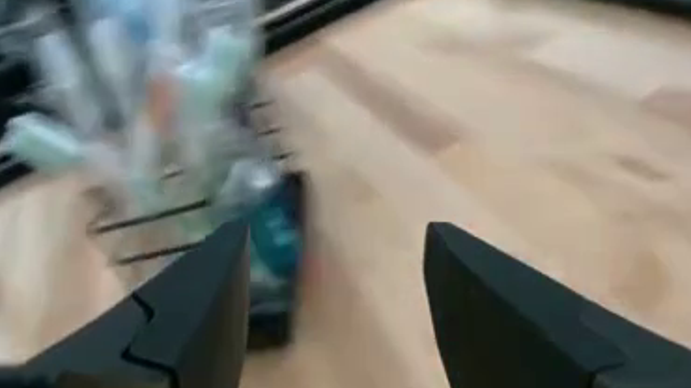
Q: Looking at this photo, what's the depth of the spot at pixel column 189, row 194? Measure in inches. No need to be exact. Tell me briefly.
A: Approximately 12 in.
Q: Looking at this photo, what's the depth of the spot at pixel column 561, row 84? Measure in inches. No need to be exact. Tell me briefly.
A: Approximately 18 in.
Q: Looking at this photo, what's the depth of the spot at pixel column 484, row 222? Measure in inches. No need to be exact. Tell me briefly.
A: Approximately 15 in.
